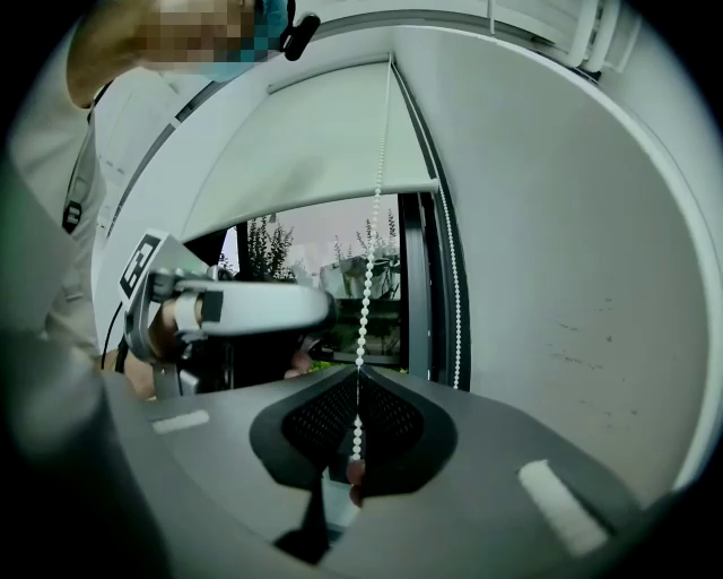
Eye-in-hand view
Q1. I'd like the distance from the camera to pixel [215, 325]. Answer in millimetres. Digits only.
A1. 76

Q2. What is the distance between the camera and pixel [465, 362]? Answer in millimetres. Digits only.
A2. 195

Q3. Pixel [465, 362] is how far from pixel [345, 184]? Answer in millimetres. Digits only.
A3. 348

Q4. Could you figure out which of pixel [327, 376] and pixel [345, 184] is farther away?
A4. pixel [345, 184]

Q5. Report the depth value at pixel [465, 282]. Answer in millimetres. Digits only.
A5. 219

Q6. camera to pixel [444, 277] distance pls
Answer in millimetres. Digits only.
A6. 229

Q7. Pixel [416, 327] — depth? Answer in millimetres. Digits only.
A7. 259

